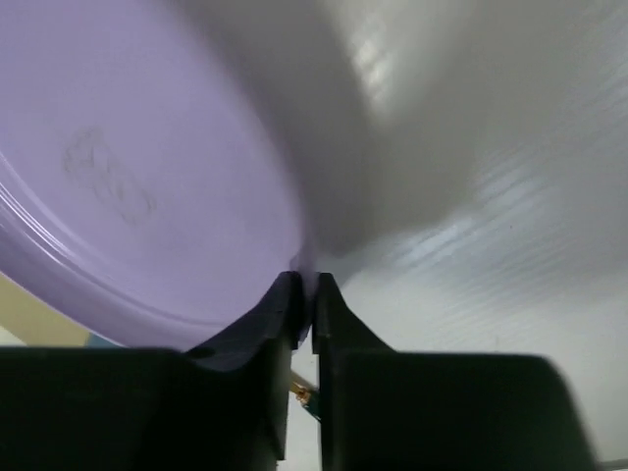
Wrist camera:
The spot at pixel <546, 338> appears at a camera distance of fourteen centimetres.
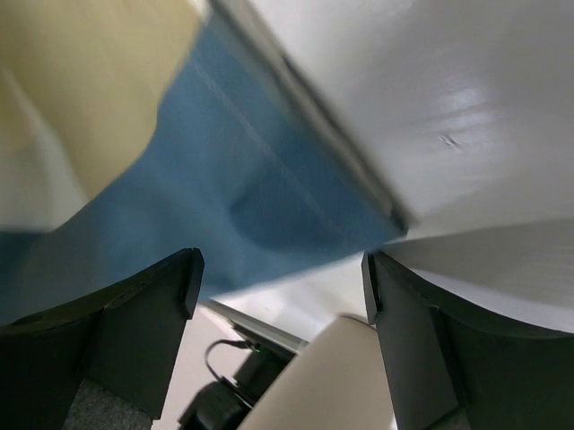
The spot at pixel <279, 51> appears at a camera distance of ten centimetres.
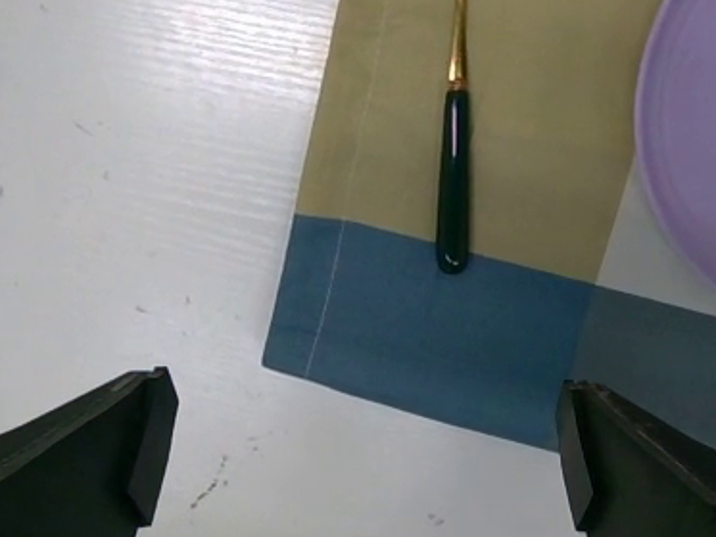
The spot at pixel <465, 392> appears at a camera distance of thirty-seven centimetres.
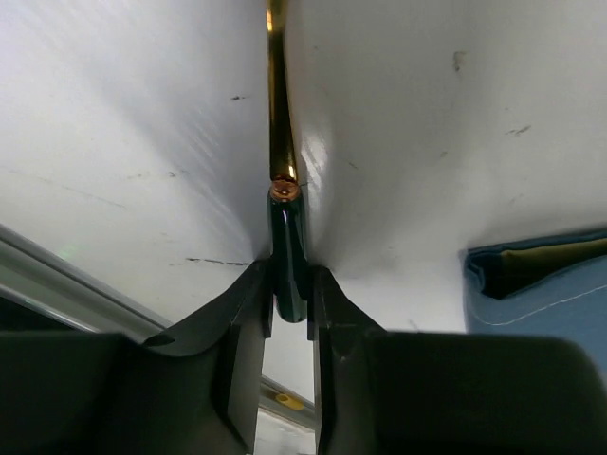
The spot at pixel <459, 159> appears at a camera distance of ten centimetres.
